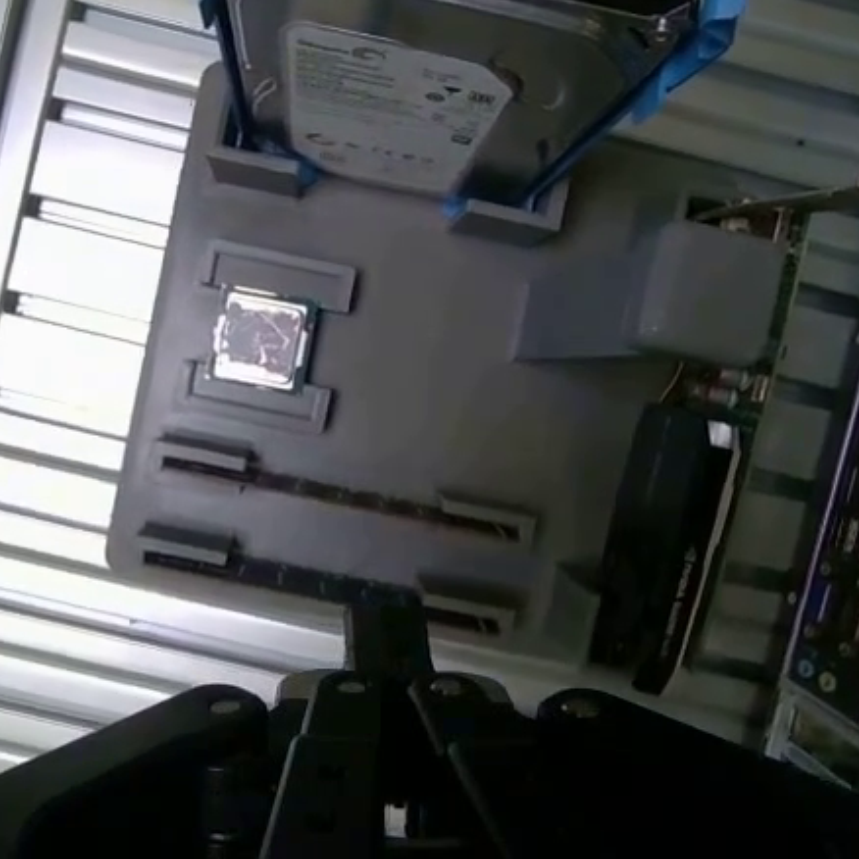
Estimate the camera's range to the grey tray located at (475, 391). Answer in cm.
The grey tray located at (475, 391) sits about 30.7 centimetres away.

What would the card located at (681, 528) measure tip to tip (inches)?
I'd guess 3.4 inches.

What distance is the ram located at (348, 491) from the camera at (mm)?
Its depth is about 307 millimetres.

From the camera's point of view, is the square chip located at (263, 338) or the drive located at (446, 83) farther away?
That's the square chip.

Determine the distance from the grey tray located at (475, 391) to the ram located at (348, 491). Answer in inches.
Close to 2.5 inches.

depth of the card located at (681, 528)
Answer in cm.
Depth: 23.9 centimetres.

